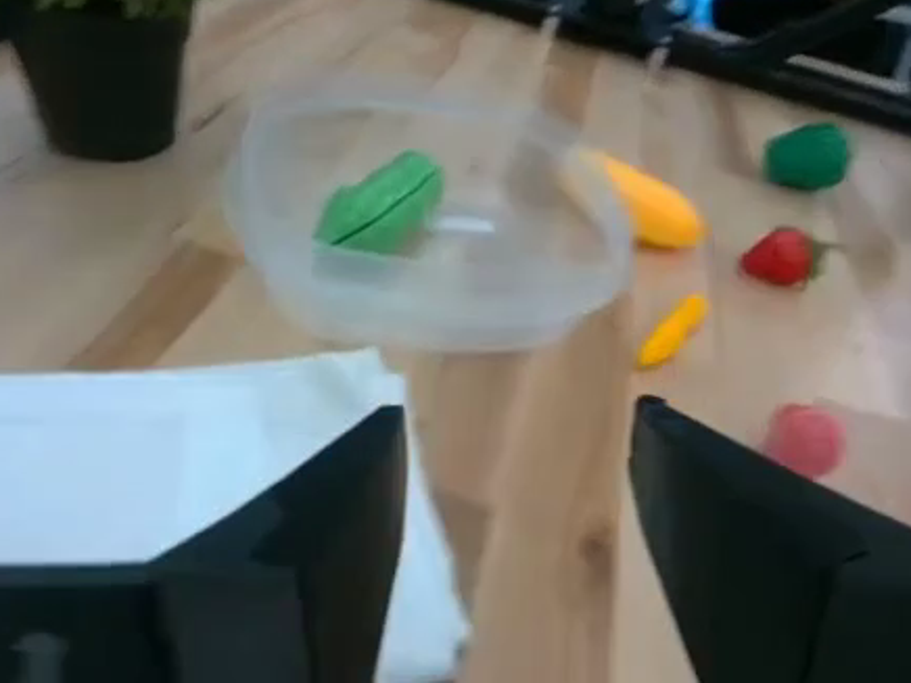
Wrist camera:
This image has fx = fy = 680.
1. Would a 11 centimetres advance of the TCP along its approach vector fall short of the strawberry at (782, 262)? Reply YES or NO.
YES
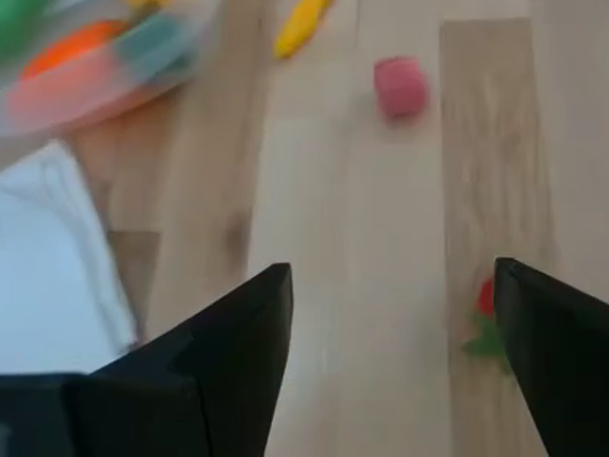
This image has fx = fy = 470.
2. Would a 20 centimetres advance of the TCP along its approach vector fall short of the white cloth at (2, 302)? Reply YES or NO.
NO
